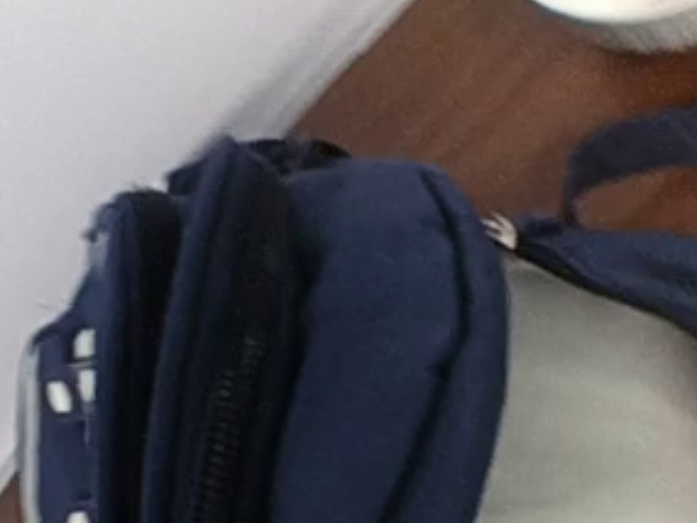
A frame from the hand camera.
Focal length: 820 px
Q1. For this image, determine the depth of the point at (429,125). Tell me briefly.
A1. Approximately 40.3 cm.

Q2. Compute the depth of the point at (91,130) in camera coordinates. Tell me briefly.
A2. 43.8 cm or so.

Q3. Is the point at (619,125) further away from the camera than the point at (204,50)? Return a boolean.
A3. False

Q4. In this image, is the point at (74,270) over 32 cm away from the camera? Return a boolean.
A4. True

